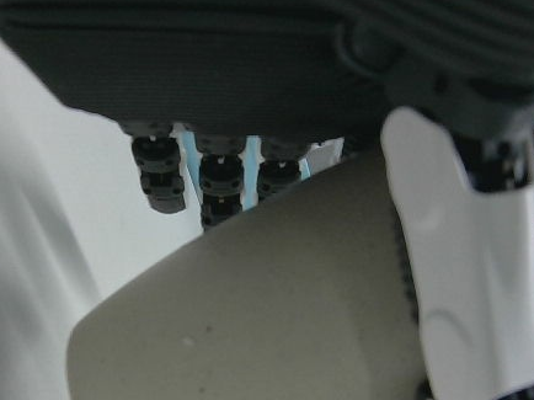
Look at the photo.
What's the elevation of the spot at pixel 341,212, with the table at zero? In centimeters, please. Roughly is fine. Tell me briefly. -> It's 12 centimetres up.
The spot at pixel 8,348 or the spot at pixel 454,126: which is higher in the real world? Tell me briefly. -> It's the spot at pixel 454,126.
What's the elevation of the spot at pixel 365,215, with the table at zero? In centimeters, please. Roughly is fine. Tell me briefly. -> It's 13 centimetres up.
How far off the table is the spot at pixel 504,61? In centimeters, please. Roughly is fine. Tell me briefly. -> It's 14 centimetres up.
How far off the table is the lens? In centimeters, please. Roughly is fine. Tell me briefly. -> It's 12 centimetres up.
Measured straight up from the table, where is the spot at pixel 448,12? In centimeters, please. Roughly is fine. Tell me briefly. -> It's 14 centimetres up.
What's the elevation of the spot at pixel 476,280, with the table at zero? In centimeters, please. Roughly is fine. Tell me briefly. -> Its height is 14 centimetres.
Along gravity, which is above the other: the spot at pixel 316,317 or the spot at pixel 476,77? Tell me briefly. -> The spot at pixel 476,77 is higher.
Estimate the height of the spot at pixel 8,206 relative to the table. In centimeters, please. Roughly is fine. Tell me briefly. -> Its height is 0 centimetres.
